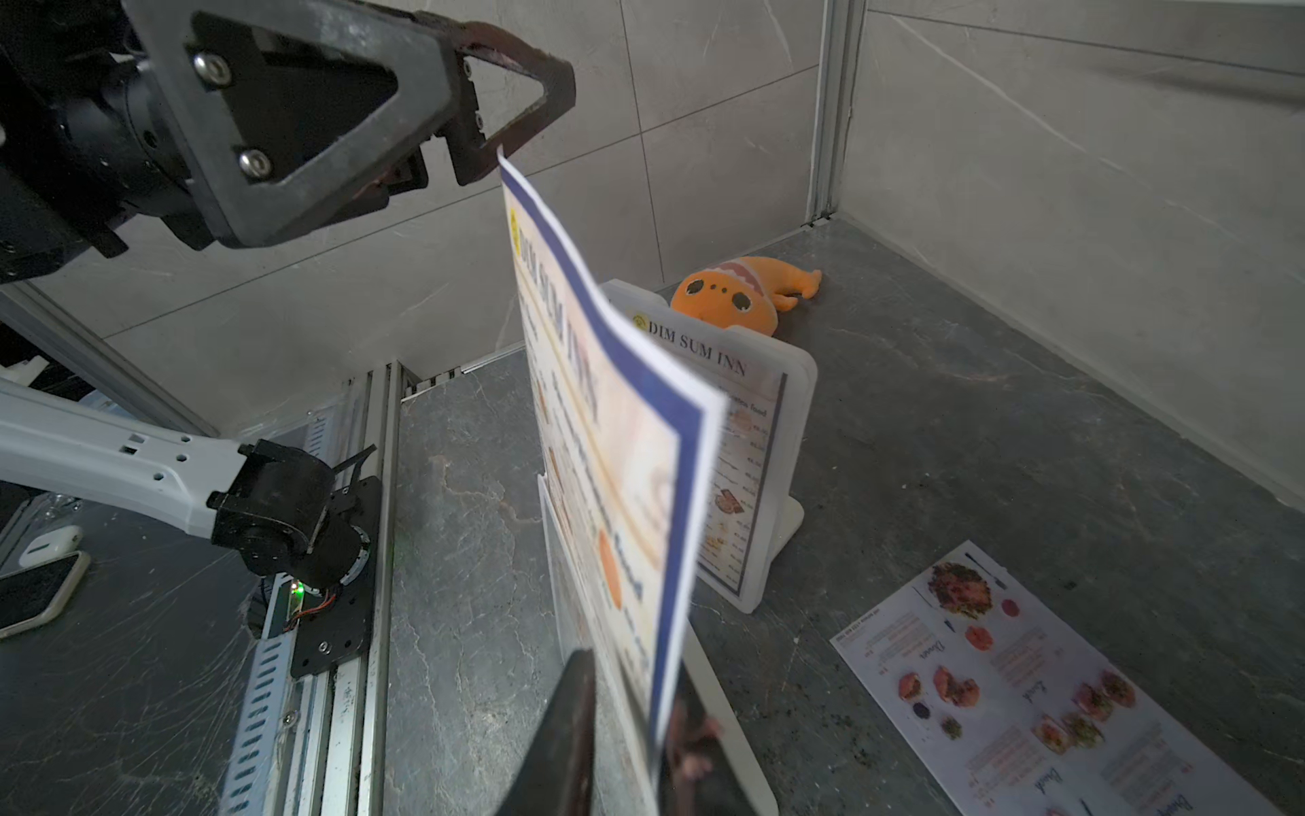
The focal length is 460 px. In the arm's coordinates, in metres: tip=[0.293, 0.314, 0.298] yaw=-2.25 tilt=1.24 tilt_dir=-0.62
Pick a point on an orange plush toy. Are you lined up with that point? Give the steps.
Orange plush toy: at (736, 293)
Spot straight below the gripper: below the picture
Offset right in the picture: about 0.083 m
Offset up in the picture: about 0.396 m
Picture right, in the arm's axes = (cos(yaw), sin(yaw)) = (cos(-2.25), sin(-2.25)) = (-0.628, -0.778)
Picture up, in the arm's axes = (-sin(yaw), cos(yaw)) = (0.778, -0.628)
Move = offset right * picture right + offset up * picture up = 0.083 * (-0.628, -0.778) + 0.396 * (0.778, -0.628) = (0.256, -0.313) m
Goal = tip + move = (0.293, 0.314) + (0.256, -0.313) = (0.549, 0.001) m
Length of the move = sqrt(0.256^2 + (-0.313)^2) = 0.404 m
Lined up (within 0.02 m)? 0.404 >= 0.02, so no
